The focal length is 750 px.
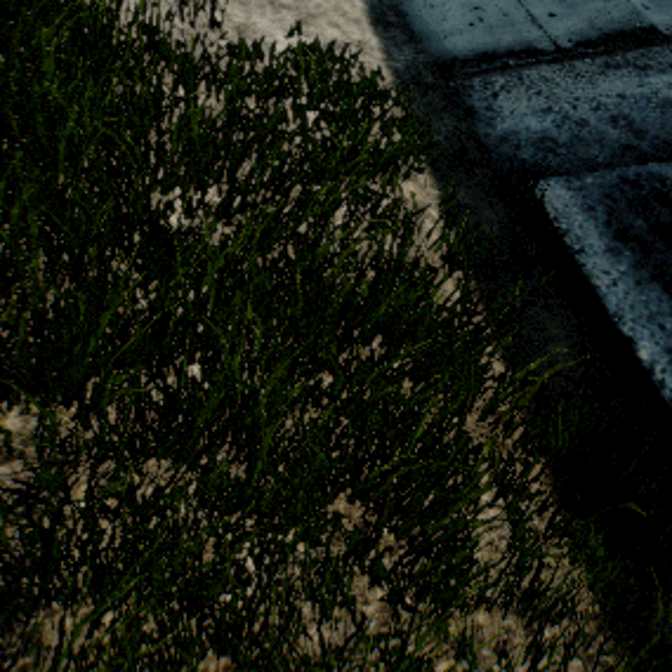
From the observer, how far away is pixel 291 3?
243 inches

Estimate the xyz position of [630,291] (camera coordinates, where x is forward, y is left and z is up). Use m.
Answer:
(4.40, -1.79, 0.28)

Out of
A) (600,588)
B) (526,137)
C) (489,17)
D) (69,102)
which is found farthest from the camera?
(489,17)

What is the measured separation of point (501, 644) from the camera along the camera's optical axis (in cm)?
307

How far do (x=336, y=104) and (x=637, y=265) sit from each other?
2.28m

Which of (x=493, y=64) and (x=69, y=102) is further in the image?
(x=493, y=64)

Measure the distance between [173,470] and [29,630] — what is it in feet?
2.35

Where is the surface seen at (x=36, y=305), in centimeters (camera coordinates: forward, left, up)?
(307, 113, 15)

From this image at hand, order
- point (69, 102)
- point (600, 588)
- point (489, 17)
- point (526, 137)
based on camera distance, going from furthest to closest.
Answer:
point (489, 17) → point (526, 137) → point (69, 102) → point (600, 588)

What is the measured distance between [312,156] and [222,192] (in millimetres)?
672

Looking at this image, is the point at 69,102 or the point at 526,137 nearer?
the point at 69,102

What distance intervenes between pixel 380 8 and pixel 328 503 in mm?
5125

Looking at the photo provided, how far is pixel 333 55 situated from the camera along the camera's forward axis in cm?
559

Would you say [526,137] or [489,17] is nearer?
[526,137]

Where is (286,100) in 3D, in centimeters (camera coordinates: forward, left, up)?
(513, 33, 166)

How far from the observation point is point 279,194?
4.22m

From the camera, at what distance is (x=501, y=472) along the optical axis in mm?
3534

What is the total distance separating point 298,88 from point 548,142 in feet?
6.41

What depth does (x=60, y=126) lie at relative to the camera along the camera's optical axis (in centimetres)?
382

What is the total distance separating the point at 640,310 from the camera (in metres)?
4.31

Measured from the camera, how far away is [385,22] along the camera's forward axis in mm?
6440

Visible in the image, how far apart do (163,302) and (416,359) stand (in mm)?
1159

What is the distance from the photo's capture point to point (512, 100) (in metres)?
5.83
